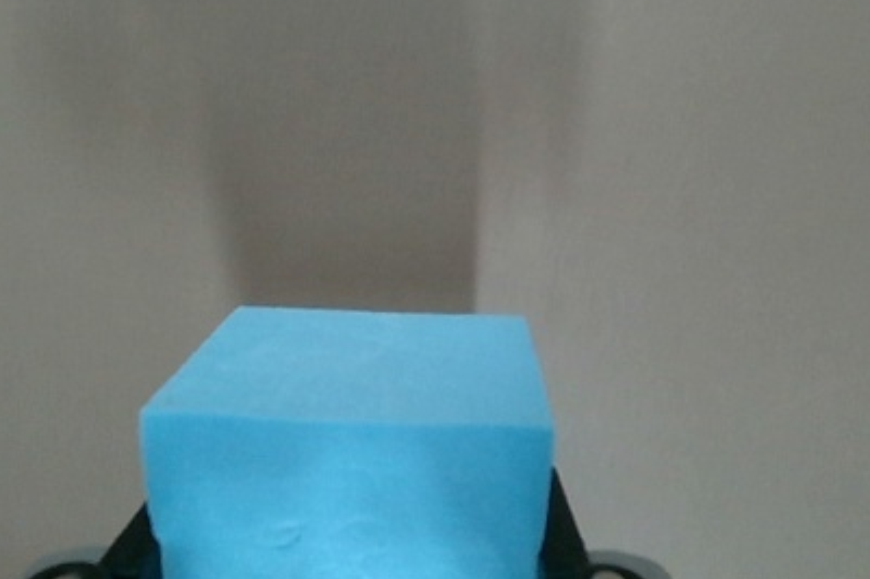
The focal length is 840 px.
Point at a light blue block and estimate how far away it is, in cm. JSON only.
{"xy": [348, 467], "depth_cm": 12.1}
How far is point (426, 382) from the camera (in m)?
0.14
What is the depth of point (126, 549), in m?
0.13
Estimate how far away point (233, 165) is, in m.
0.23
